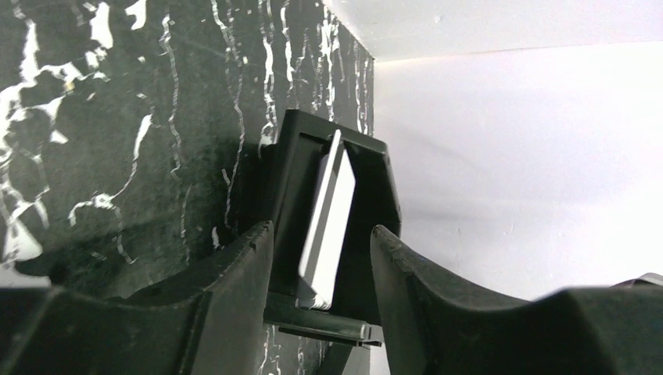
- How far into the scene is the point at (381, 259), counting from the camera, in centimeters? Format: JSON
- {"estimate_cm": 11.5}
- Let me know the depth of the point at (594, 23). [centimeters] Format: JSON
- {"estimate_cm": 40.4}
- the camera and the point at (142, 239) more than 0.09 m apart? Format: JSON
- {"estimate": true}
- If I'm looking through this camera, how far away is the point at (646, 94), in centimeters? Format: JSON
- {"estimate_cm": 47.9}
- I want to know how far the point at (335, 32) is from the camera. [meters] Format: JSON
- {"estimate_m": 0.363}
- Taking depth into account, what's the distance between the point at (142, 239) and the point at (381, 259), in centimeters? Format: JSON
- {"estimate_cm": 9.5}
